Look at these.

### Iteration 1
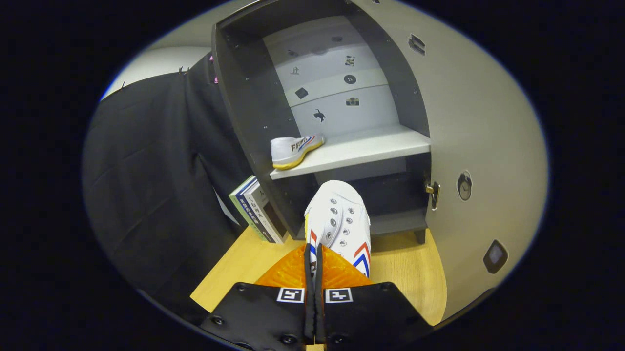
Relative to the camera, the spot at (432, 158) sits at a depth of 9 inches.

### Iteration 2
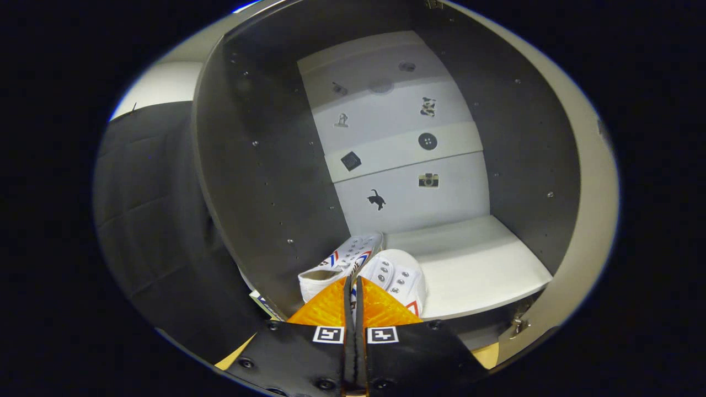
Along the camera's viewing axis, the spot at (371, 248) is 11 inches out.

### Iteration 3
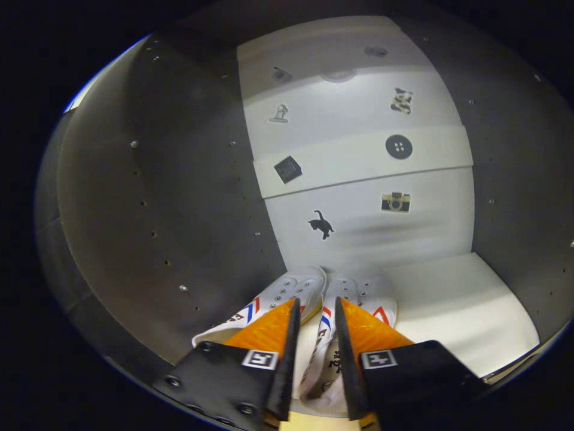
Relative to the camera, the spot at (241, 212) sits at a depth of 11 inches.
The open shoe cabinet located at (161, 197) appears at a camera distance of 6 inches.
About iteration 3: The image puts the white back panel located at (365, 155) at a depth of 10 inches.
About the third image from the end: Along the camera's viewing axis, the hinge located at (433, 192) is 9 inches out.

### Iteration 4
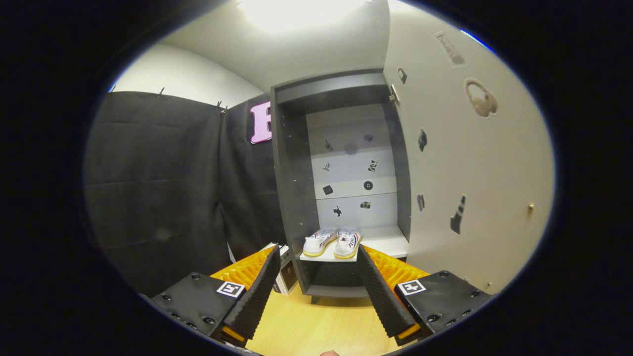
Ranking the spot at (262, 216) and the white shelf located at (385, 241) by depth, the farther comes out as the spot at (262, 216).
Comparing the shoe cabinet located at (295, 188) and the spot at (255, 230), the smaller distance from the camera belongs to the shoe cabinet located at (295, 188).
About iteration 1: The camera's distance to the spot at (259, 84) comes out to 13 inches.
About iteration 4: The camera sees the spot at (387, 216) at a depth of 25 inches.
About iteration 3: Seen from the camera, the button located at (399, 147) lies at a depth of 9 inches.
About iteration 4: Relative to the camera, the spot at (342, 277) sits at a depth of 21 inches.
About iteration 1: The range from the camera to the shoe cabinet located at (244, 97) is 11 inches.
